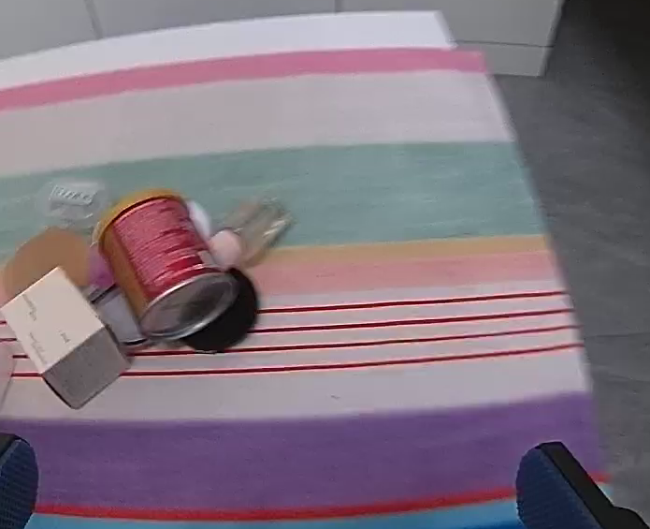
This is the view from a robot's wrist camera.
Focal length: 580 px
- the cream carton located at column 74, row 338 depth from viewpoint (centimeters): 26.9
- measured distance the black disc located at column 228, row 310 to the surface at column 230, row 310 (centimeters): 0.1
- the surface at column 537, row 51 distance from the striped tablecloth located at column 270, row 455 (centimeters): 108.4
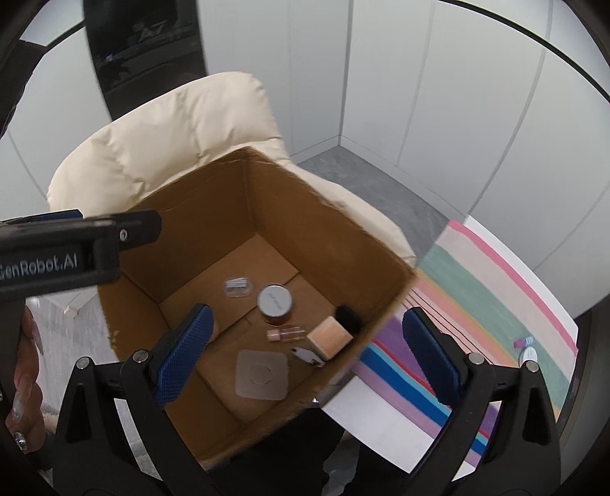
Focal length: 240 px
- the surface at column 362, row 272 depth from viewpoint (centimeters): 28.3
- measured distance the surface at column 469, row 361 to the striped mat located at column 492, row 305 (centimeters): 44.2
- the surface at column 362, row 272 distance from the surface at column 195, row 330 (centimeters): 22.7
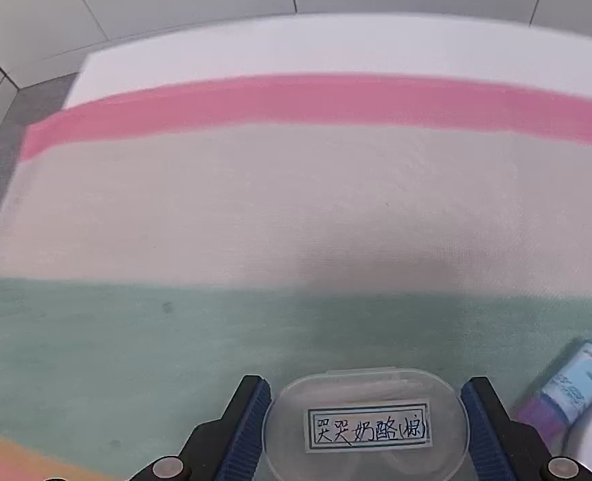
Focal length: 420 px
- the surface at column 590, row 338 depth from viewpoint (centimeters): 13.1
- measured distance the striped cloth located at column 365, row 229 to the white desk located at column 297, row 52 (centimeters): 10.9
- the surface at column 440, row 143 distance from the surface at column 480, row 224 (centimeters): 4.2
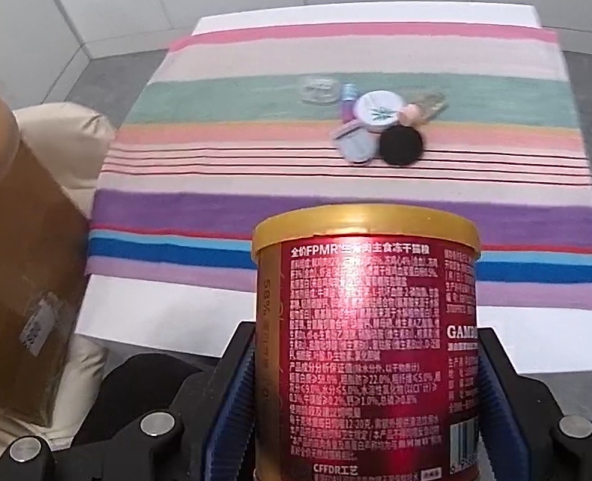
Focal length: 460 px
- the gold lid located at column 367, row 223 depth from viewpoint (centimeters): 9.2
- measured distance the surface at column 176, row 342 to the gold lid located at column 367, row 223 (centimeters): 39.9
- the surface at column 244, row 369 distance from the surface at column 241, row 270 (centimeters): 37.5
